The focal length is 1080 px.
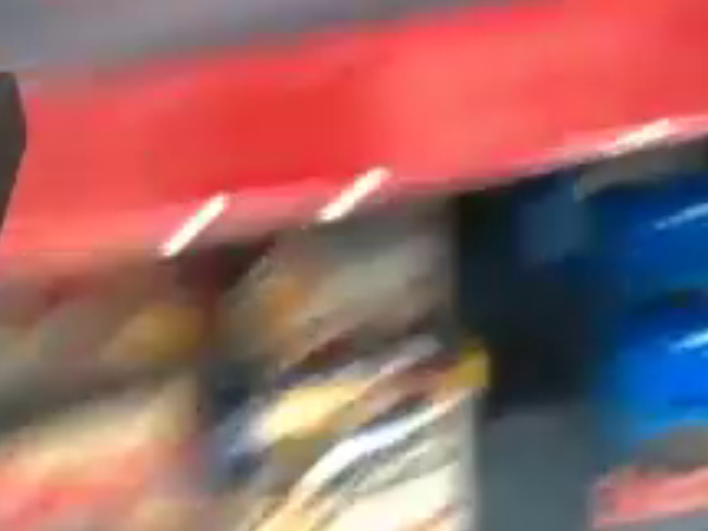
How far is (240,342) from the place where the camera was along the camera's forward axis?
0.55 m

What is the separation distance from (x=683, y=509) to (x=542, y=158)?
361mm

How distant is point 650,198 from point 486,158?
288mm

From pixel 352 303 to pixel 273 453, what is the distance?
0.307ft

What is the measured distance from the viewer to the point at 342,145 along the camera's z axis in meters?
0.25

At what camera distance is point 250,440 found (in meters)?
0.48

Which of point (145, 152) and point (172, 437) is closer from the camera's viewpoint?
point (145, 152)

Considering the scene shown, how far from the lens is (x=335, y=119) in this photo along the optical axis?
9.63 inches

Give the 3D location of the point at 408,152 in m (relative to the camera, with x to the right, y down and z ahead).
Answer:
(0.013, -0.027, 0.253)

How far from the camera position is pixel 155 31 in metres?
0.24

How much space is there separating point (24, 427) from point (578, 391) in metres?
0.29

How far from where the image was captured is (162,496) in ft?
1.82

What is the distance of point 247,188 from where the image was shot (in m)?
0.25

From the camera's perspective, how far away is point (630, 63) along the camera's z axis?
0.825ft

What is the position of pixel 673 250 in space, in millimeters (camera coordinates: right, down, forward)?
(152, -7, 512)

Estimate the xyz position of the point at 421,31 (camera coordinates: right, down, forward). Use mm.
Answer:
(16, -52, 238)

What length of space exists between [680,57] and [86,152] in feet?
0.46

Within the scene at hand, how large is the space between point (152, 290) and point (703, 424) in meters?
0.27

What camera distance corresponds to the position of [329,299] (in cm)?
52.7
